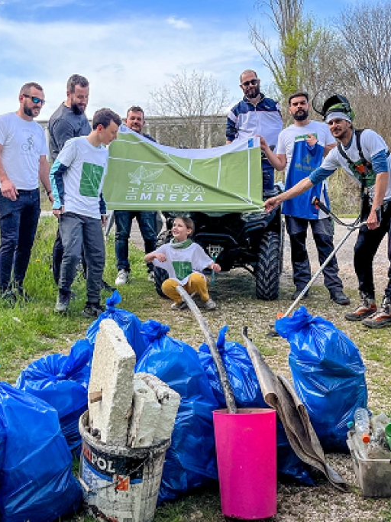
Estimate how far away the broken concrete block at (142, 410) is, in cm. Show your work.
Endpoints: (148, 374), (142, 447)
Actual span ~ 27.1 cm
Span in the image = sqrt((148 - 142)**2 + (447 - 374)**2) = 73 px
Focal length ~ 630 px
Distance from the camera = focal length * actual span / span in the image = 630 * 27.1 / 73 = 233.9 cm
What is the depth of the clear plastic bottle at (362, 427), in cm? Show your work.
Endpoints: (362, 407), (362, 442)
Actual span ~ 16.1 cm
Span in the image = 442 - 407 = 35 px
Distance from the camera = focal length * actual span / span in the image = 630 * 16.1 / 35 = 289.8 cm
